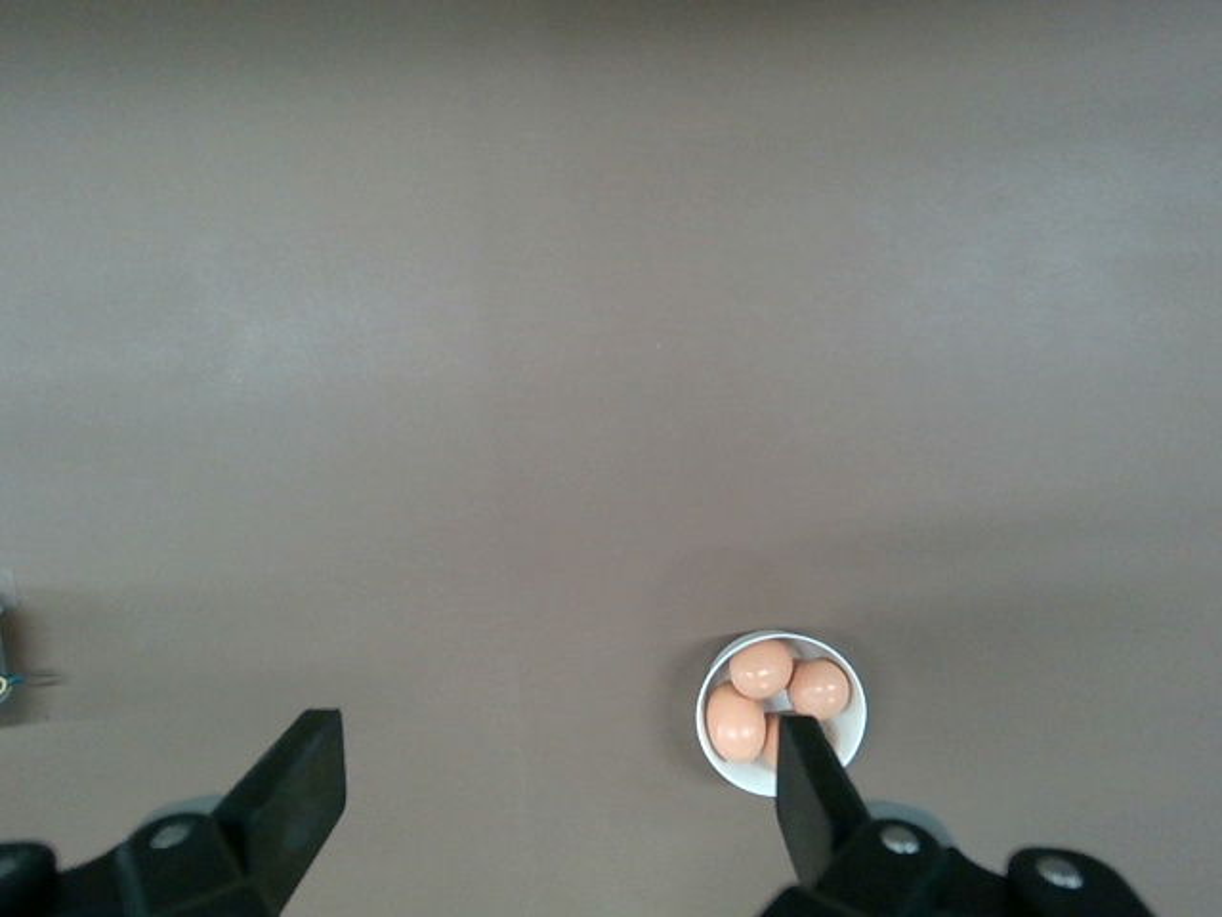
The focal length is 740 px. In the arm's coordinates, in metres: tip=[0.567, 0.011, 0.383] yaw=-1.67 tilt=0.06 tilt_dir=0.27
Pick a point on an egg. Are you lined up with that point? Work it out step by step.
Egg: at (732, 715)
Spot straight below the gripper: (607, 509)
Error right in the image ≈ 0.086 m
Error up in the image ≈ -0.139 m
Image right, in the arm's axes = (cos(yaw), sin(yaw)) = (cos(-1.67), sin(-1.67)) = (-0.099, -0.995)
Image up, in the arm's axes = (-sin(yaw), cos(yaw)) = (0.995, -0.099)
Move = error right * image right + error up * image up = 0.086 * (-0.099, -0.995) + (-0.139) * (0.995, -0.099) = (-0.147, -0.072) m
Target = tip + move = (0.567, 0.011) + (-0.147, -0.072) = (0.420, -0.061) m
Length of the move = sqrt((-0.147)^2 + (-0.072)^2) = 0.164 m
Lined up (within 0.02 m)? 0.164 >= 0.02, so no
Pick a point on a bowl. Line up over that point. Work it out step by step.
Bowl: at (846, 730)
Spot straight below the gripper: (607, 509)
Error right in the image ≈ 0.167 m
Error up in the image ≈ -0.153 m
Image right, in the arm's axes = (cos(yaw), sin(yaw)) = (cos(-1.67), sin(-1.67)) = (-0.099, -0.995)
Image up, in the arm's axes = (-sin(yaw), cos(yaw)) = (0.995, -0.099)
Move = error right * image right + error up * image up = 0.167 * (-0.099, -0.995) + (-0.153) * (0.995, -0.099) = (-0.169, -0.151) m
Target = tip + move = (0.567, 0.011) + (-0.169, -0.151) = (0.398, -0.140) m
Length of the move = sqrt((-0.169)^2 + (-0.151)^2) = 0.227 m
Lined up to begin with (within 0.02 m)? 0.227 >= 0.02, so no
